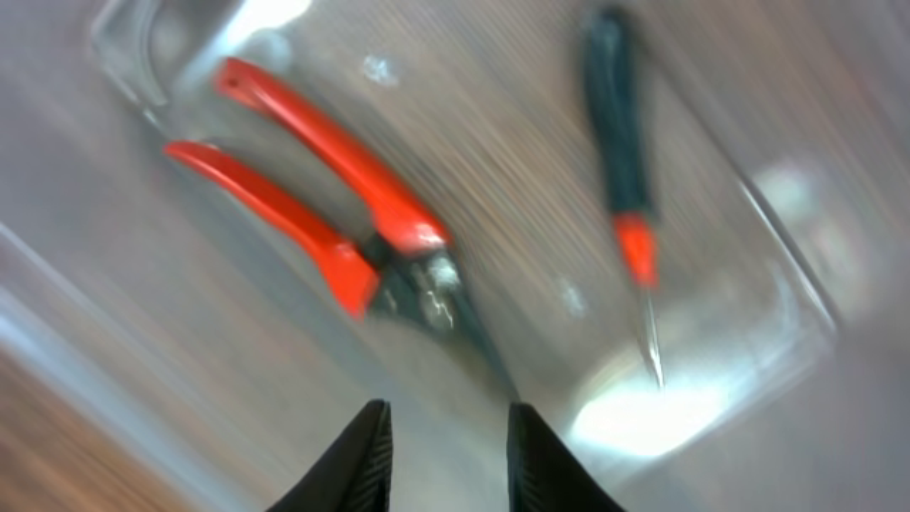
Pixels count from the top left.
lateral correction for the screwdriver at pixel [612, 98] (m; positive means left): -0.059
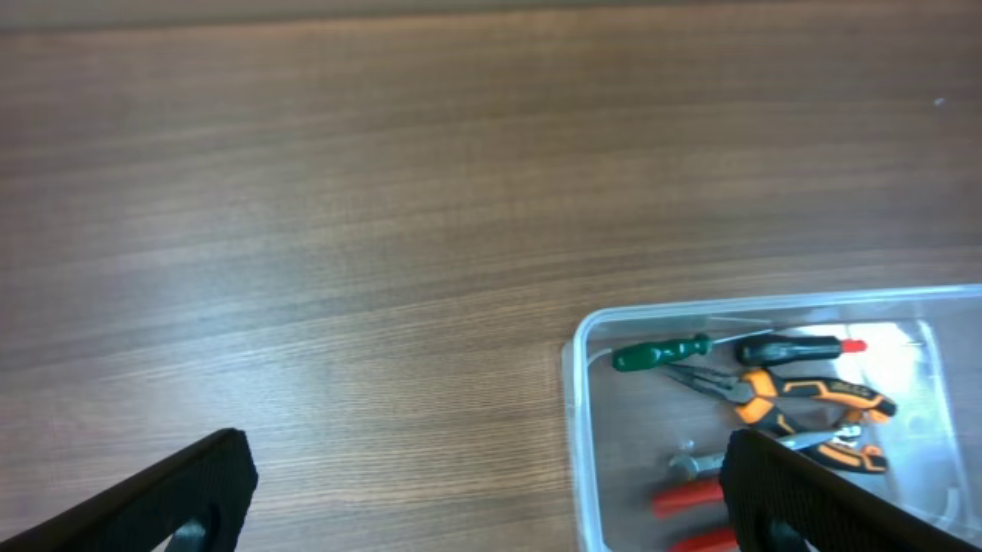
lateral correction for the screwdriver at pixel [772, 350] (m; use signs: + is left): -0.198
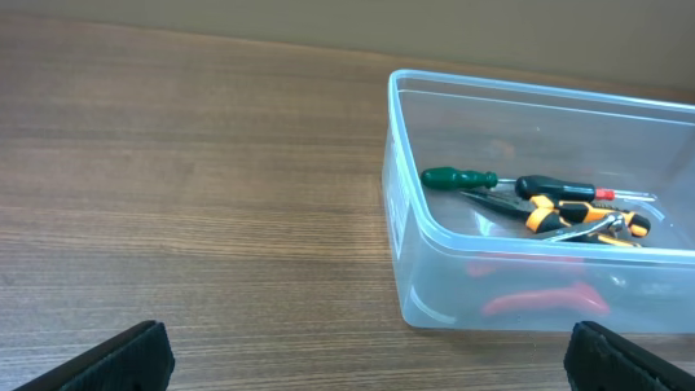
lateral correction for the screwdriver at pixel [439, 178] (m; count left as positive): -0.059
